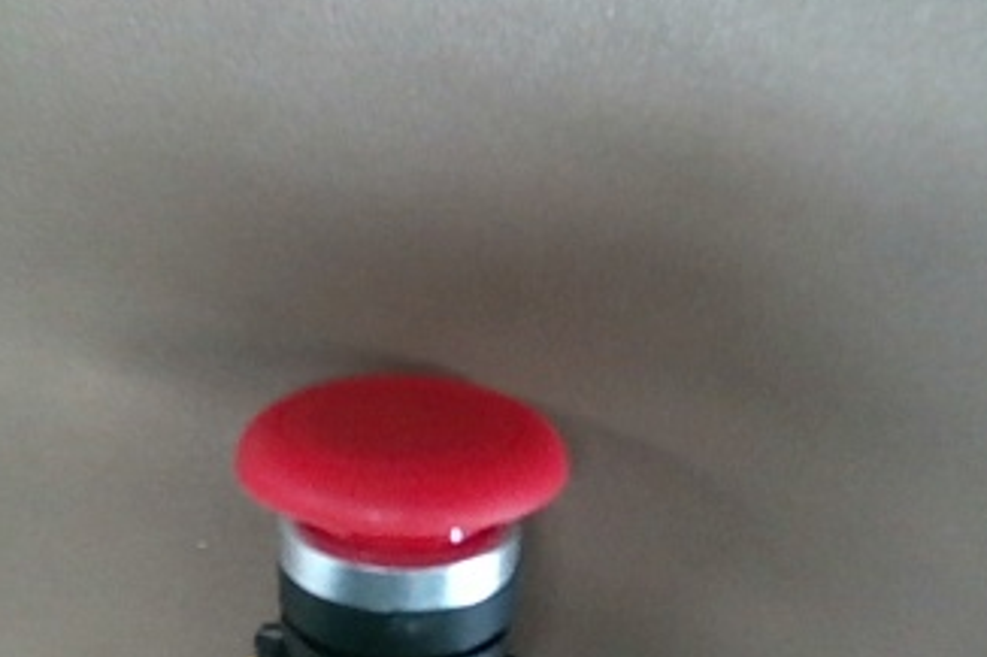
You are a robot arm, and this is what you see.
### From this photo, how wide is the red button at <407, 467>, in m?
The red button at <407, 467>: about 0.038 m.

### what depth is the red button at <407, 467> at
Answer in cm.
13.0 cm from the camera.

